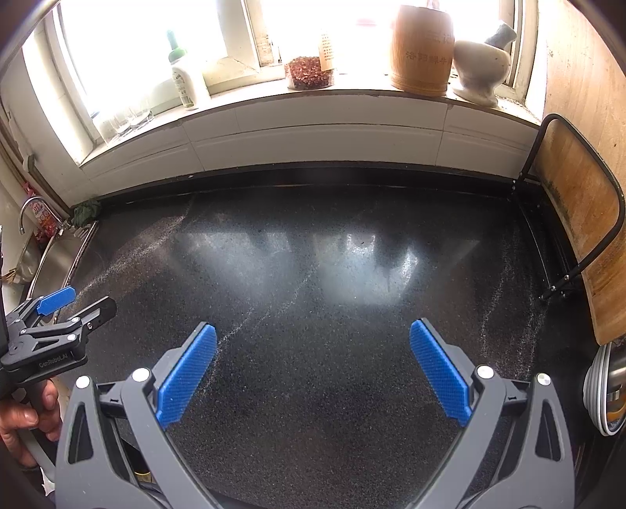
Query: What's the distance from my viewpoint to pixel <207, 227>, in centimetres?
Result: Roughly 40.7 centimetres from the viewpoint.
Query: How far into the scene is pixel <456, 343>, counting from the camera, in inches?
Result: Its depth is about 9.9 inches.
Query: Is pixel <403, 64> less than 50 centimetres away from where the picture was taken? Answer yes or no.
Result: Yes.
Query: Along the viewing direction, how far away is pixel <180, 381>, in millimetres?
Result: It's 66 millimetres away.
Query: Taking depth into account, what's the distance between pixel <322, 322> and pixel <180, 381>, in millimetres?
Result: Around 237 millimetres.
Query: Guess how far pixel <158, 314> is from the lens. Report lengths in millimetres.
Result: Estimated at 323 millimetres.
